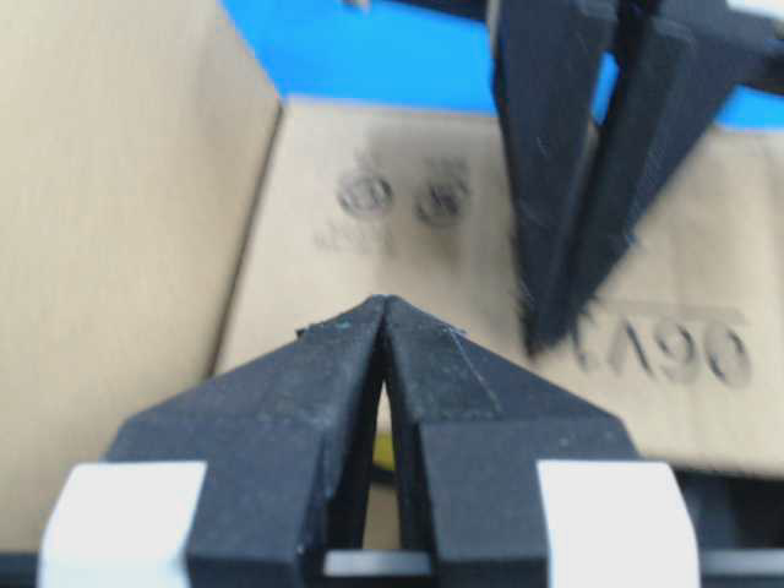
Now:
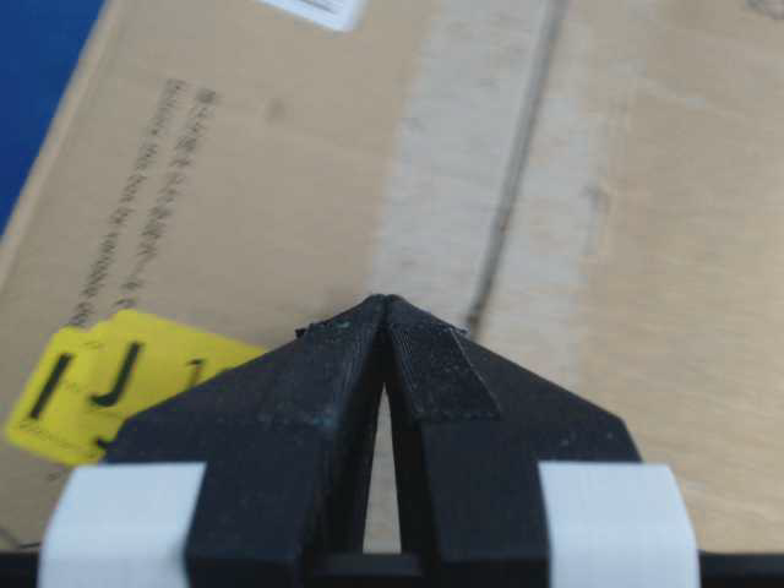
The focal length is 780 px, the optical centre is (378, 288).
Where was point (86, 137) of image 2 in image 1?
hidden
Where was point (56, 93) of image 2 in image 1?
hidden
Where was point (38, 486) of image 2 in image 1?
out of view
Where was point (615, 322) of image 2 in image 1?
out of view
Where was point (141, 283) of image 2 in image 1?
out of view
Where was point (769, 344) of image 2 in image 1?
out of view
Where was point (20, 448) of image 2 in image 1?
out of view
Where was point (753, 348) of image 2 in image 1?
out of view
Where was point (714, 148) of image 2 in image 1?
out of view
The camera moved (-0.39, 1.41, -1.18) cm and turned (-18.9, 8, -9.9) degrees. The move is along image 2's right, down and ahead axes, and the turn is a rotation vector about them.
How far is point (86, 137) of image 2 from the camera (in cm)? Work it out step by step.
Match in image 1: hidden, so can't triangulate
Estimated depth ≈ 18.5 cm
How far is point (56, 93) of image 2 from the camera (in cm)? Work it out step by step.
Match in image 1: hidden, so can't triangulate
Estimated depth ≈ 18.9 cm
